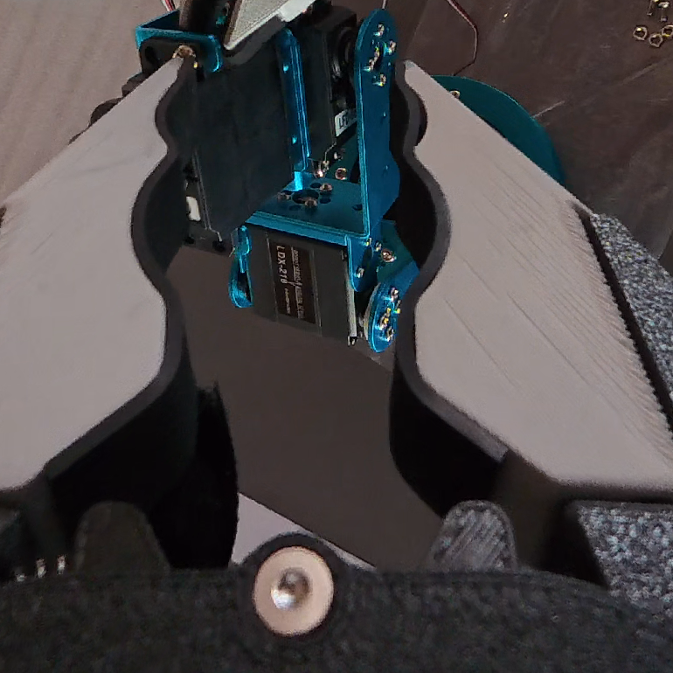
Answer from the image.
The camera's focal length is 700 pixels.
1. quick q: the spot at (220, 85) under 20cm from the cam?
Yep.
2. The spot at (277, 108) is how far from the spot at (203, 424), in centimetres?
35.7cm.
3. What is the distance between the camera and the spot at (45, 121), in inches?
20.9in.
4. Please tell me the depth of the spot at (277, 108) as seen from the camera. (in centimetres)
16.6cm.
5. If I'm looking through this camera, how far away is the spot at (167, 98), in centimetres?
11.0cm.
